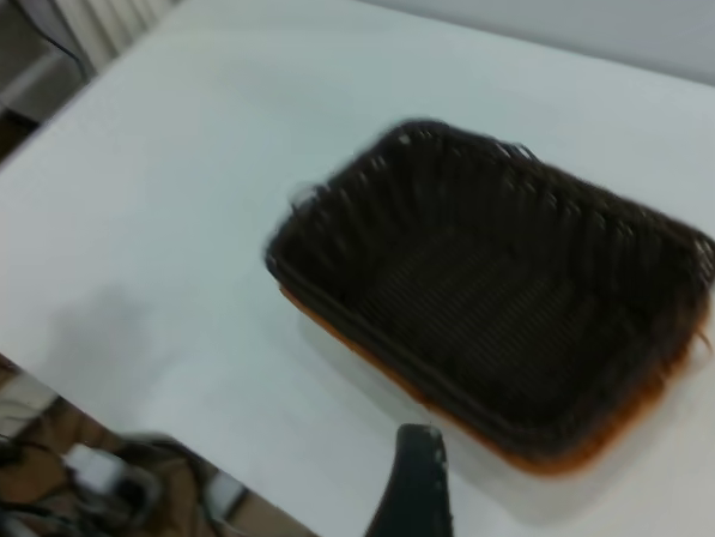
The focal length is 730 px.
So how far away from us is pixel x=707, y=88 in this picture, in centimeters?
73.3 cm
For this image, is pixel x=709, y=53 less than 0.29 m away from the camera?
Nope
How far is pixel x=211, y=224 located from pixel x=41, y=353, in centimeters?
21.3 cm
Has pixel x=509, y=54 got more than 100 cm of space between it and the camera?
Nope
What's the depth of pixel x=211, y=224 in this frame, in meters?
0.777 m
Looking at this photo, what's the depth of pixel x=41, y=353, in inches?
28.7 in
